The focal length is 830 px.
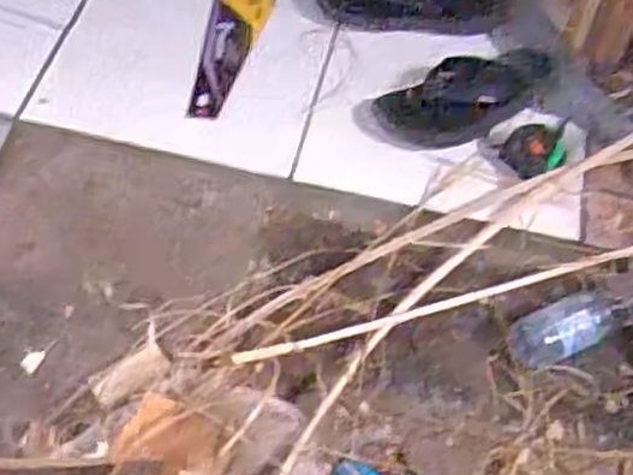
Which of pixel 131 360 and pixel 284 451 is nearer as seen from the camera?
pixel 284 451

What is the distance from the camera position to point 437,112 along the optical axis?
1.220 m

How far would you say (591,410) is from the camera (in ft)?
3.373

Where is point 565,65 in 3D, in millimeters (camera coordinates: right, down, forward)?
(395, -273, 1327)

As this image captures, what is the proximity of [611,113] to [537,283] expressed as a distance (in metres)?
0.326

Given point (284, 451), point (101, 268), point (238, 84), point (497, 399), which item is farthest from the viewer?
point (238, 84)

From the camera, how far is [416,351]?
108.7 cm

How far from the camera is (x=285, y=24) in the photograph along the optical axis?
1.308 meters

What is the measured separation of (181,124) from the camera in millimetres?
1217

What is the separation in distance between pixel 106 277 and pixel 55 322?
0.089 meters

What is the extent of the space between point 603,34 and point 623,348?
501mm

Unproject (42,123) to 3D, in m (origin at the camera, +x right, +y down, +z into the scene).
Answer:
(-0.404, -0.168, 1.214)

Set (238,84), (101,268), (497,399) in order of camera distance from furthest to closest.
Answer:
(238,84) > (101,268) > (497,399)

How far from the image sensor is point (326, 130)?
121.0 centimetres

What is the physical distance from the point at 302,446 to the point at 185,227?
37.6 centimetres

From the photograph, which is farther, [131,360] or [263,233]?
[263,233]

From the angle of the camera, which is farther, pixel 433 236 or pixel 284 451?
pixel 433 236

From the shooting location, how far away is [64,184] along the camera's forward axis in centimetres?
117.7

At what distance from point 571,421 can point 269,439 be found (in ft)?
1.229

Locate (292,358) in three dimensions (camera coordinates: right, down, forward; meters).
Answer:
(-0.030, 0.150, 1.031)

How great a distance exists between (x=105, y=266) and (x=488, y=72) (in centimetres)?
63.8

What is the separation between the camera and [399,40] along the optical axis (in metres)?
1.283

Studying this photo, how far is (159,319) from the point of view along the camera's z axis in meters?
1.040
